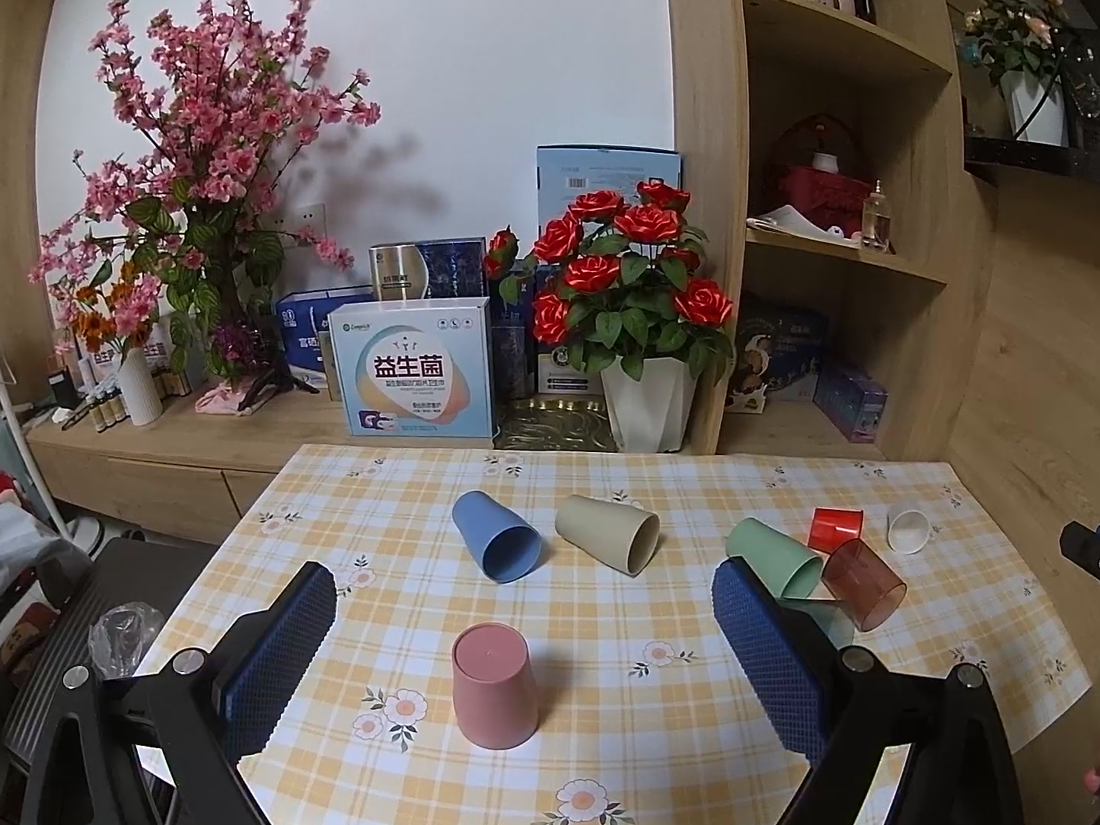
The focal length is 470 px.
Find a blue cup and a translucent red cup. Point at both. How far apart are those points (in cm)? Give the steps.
Blue cup: at (505, 552), depth ≈ 51.3 cm
Translucent red cup: at (860, 580), depth ≈ 37.7 cm
Difference across the image ≈ 37.2 cm
Depth difference = 51.3 - 37.7 = 13.6 cm
Straight-line distance = √(difference across the image² + depth difference²) = √(37.2² + 13.6²) = 39.6 cm
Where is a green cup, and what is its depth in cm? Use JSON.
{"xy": [789, 569], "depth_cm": 39.5}
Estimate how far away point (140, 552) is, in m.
0.700
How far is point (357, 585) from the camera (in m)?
0.479
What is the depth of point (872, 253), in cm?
50.5
